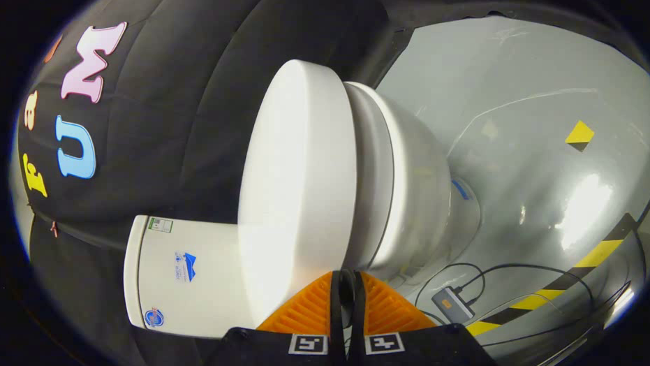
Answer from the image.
### The spot at pixel 405,340 or the glossy grey floor at 523,102, which one's closer? Tell me briefly.
Should be the spot at pixel 405,340.

### Now determine: the seat at 375,179 or the spot at pixel 418,77, which is farther from the camera? Tell me briefly.
The spot at pixel 418,77 is deeper.

### Based on this photo, what's the distance between the seat at 375,179 and the glossy grey floor at 523,102? Tell me briefly.
48.4 cm

### Let me know the depth of the spot at pixel 449,117. Tell me briefly.
That's 52.6 cm.

### Check whether the distance from the camera to the spot at pixel 452,111 is below 20 cm. Answer yes or no.
No.

